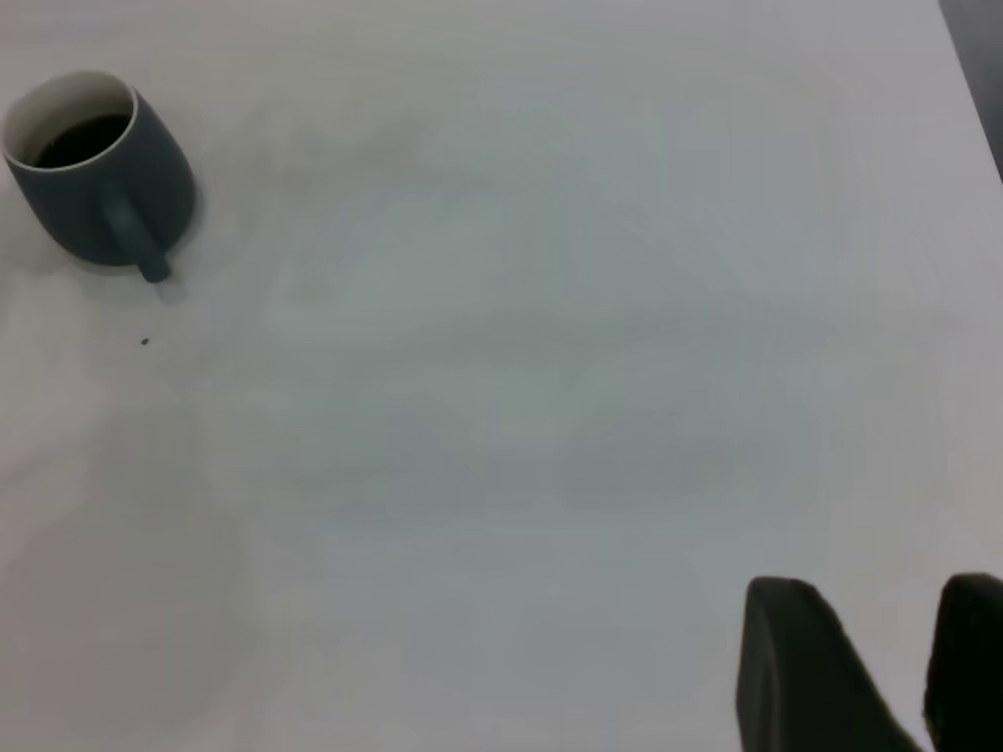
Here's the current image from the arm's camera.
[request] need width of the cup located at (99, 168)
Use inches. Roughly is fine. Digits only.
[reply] 4
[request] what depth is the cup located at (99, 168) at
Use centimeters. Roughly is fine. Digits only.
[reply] 52
